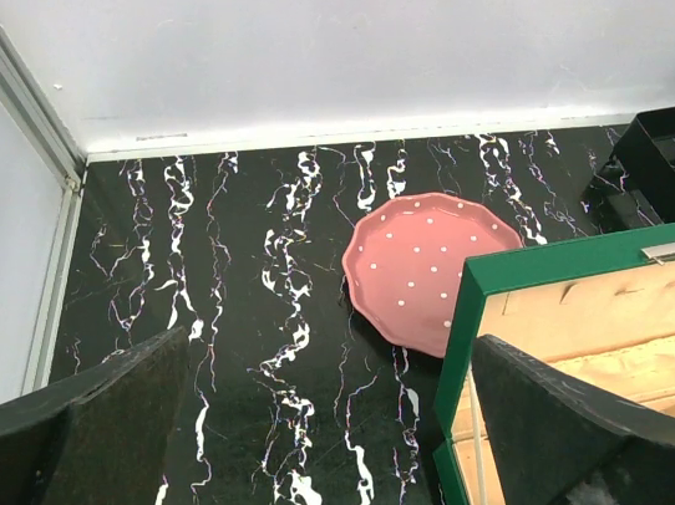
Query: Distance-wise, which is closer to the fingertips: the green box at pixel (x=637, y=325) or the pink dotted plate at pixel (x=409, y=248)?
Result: the green box
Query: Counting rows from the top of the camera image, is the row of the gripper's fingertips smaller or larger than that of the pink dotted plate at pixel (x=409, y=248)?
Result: larger
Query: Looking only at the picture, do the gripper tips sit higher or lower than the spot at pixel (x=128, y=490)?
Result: higher
